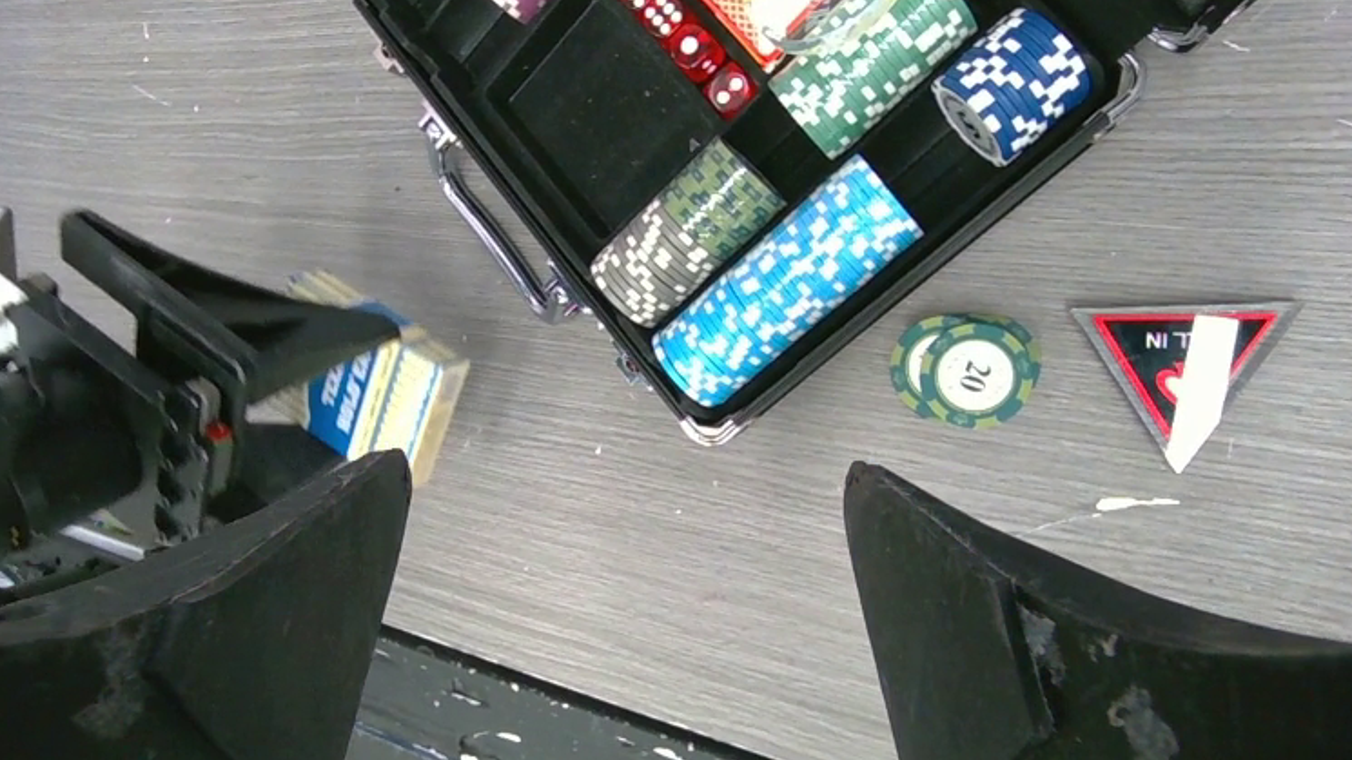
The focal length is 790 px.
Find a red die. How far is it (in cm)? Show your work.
Location: (697, 55)
Opposite edges: (675, 32), (716, 73)
Apparent span = sqrt((716 - 675)**2 + (73 - 32)**2) = 58 px
Actual span ~ 2.4 cm
Distance = focal length * actual span / apparent span = 790 * 2.4 / 58 = 32.7 cm
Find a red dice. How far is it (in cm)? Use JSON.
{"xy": [730, 87], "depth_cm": 31.9}
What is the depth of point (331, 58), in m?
0.434
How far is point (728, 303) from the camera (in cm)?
30.6
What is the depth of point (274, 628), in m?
0.097
